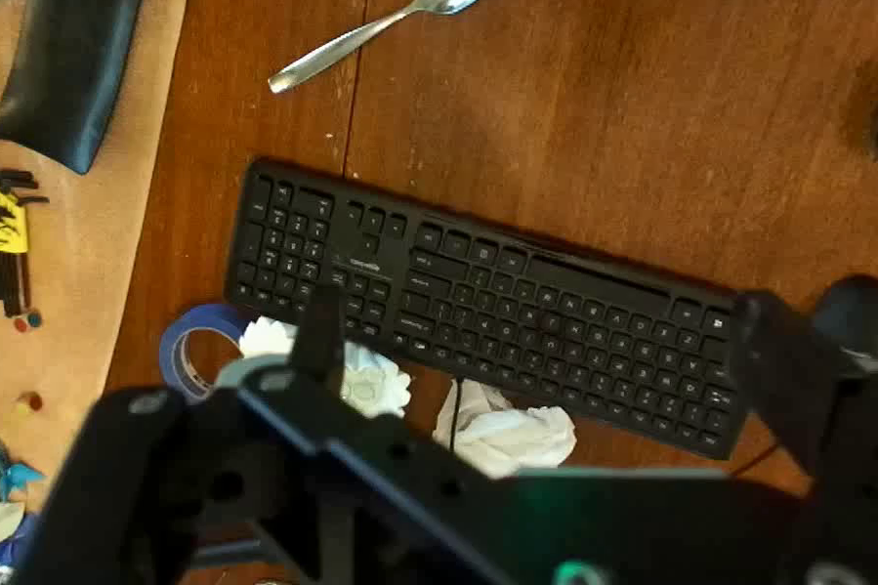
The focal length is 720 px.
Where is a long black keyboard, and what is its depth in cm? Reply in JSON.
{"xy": [586, 332], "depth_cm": 58.0}
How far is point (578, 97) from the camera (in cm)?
54.2
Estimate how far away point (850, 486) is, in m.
0.09
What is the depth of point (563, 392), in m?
0.60
